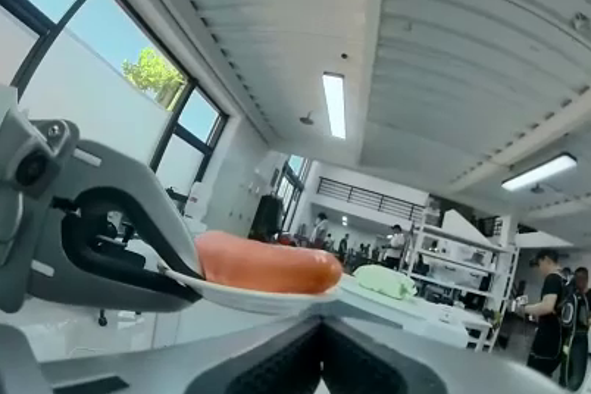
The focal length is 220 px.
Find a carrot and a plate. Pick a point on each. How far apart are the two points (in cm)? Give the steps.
Carrot: pixel (233, 262), depth ≈ 11.0 cm
Plate: pixel (269, 303), depth ≈ 10.0 cm
Gap in the image plane ≈ 2.8 cm
Depth gap = 11.0 − 10.0 = 1.0 cm
Total distance = √(gap in the image plane² + depth gap²) = √(2.8² + 1.0²) = 3.0 cm
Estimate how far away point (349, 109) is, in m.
2.689
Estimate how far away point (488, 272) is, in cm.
311.6
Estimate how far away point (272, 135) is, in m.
3.890
